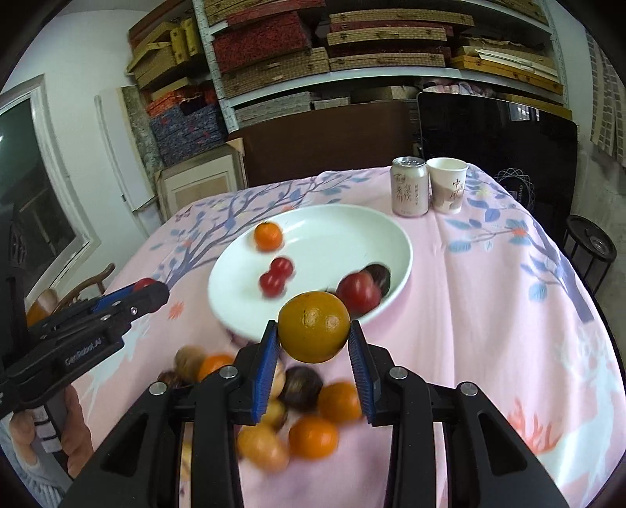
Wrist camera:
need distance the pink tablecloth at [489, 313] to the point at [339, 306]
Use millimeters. 193
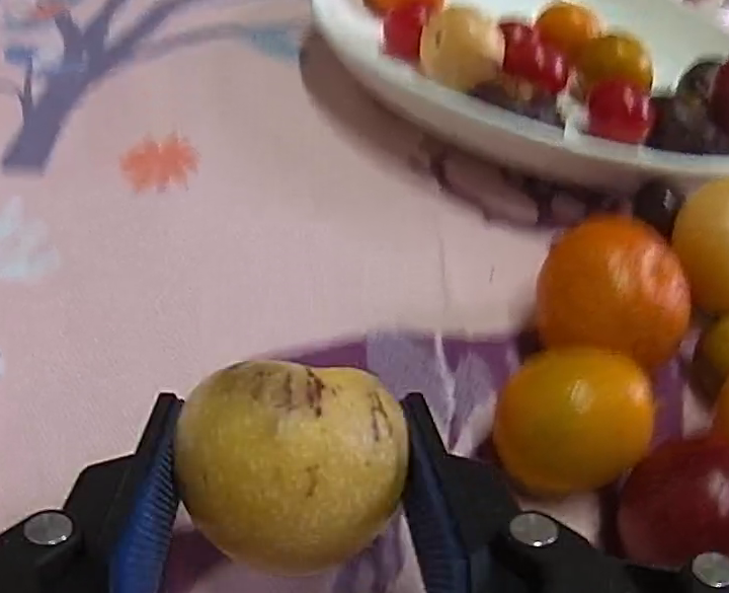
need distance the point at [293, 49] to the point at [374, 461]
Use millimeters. 256
